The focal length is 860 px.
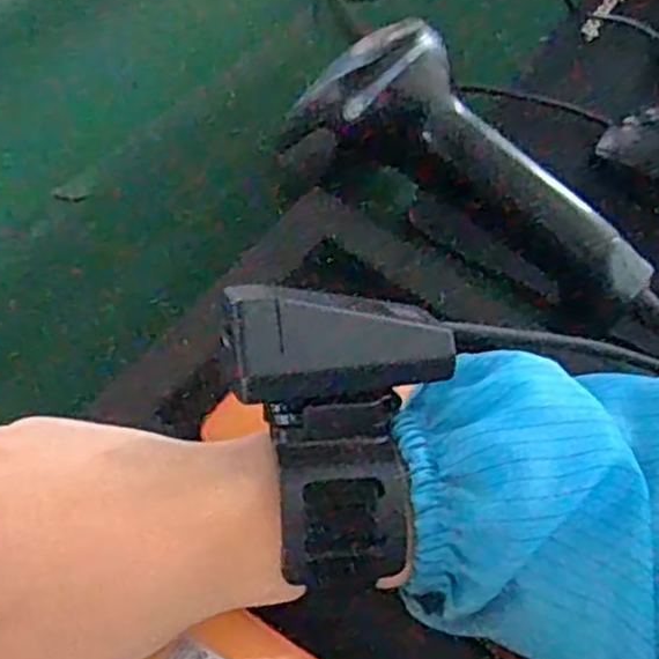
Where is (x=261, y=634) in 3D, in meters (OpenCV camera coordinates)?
(-0.022, 0.101, 0.282)

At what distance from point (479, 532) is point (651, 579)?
5.0 centimetres

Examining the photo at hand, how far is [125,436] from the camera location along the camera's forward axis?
26.8 centimetres

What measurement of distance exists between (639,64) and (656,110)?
0.158 ft

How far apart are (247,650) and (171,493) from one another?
0.070 metres

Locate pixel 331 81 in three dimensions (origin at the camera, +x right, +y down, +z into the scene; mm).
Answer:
(2, -102, 361)

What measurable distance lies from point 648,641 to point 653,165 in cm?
25.3

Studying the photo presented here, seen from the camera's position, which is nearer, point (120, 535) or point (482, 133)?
point (120, 535)

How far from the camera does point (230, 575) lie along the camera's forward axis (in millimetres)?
240

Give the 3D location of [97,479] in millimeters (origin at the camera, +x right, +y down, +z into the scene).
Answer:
(-65, 43, 247)

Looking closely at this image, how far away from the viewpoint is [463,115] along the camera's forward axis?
0.354 meters

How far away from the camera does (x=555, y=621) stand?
9.41 inches

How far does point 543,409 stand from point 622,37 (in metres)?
0.292

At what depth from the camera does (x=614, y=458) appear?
23.9cm

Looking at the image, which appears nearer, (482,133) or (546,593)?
(546,593)

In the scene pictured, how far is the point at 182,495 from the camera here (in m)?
0.246

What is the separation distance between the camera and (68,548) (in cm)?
23.4

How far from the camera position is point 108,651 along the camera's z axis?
0.234 meters

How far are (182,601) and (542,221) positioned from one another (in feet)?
0.684

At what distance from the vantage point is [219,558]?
9.43 inches
